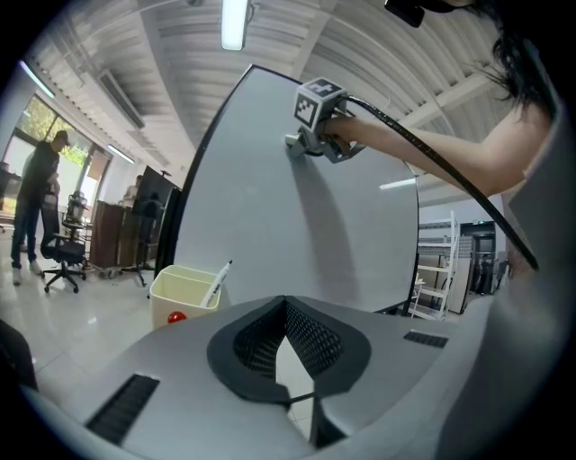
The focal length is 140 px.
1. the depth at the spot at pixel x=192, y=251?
25.6 centimeters
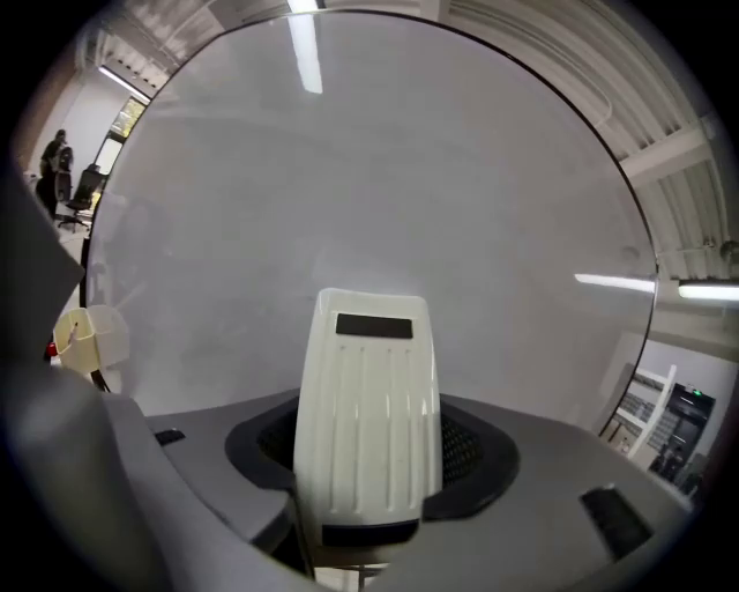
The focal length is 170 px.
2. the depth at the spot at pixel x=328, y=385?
6.4 centimeters
